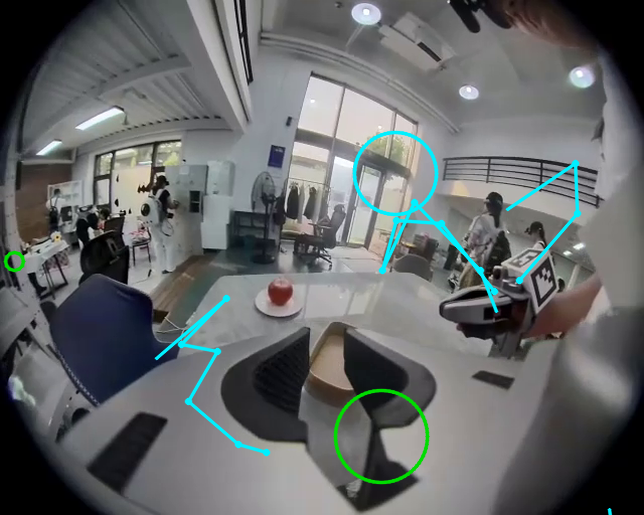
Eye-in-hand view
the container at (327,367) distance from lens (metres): 0.29
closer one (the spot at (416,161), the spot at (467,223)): spot at (416,161)
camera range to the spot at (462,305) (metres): 0.17
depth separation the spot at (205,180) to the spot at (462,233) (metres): 3.29
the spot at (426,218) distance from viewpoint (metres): 4.50
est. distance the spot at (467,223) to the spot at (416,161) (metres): 4.06
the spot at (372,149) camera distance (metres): 3.60
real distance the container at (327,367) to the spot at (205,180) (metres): 3.29
